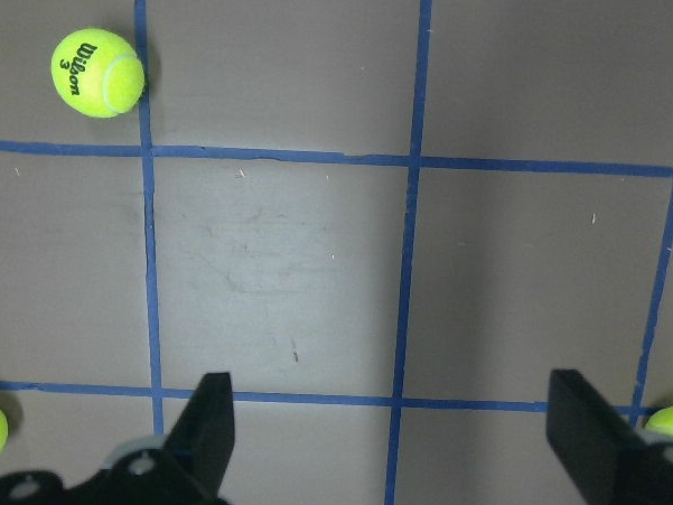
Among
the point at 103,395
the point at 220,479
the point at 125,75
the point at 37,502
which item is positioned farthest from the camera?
the point at 103,395

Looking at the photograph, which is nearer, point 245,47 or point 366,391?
point 245,47

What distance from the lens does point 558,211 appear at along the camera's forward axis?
0.477 metres

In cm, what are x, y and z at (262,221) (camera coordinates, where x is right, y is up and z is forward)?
(-6.8, 2.9, 48.7)

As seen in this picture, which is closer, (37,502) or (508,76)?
(37,502)

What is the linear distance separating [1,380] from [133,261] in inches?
7.47

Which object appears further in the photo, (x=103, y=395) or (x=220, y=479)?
(x=103, y=395)

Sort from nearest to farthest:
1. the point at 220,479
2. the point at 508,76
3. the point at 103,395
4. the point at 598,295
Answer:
the point at 220,479 < the point at 508,76 < the point at 598,295 < the point at 103,395

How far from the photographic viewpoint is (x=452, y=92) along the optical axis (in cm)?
45.6

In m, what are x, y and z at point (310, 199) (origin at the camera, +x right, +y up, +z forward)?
(-0.023, 0.048, 0.481)

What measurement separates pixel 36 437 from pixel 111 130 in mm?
326

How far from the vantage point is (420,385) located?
520 millimetres

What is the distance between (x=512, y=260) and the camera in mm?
488

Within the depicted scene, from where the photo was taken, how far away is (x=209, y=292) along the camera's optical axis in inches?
19.86

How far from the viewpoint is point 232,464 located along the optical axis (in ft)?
1.791

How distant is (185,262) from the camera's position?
19.62 inches

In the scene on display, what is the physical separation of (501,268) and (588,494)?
38.8 centimetres

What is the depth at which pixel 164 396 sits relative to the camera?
0.531 m

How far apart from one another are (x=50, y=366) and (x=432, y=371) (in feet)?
1.242

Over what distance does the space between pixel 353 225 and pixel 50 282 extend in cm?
29.3

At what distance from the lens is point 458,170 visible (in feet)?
1.546

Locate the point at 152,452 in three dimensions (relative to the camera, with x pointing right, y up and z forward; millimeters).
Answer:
(-36, -39, 104)

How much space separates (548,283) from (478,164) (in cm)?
13.4
